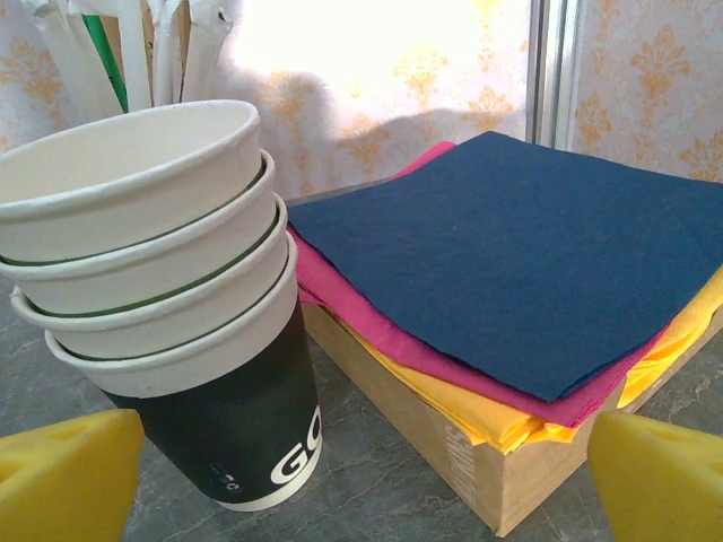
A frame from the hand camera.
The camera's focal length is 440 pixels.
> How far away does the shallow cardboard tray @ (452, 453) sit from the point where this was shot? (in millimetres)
About 169 mm
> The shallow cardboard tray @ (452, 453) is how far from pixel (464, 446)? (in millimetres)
About 15 mm
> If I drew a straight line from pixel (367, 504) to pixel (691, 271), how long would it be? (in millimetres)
About 174 mm
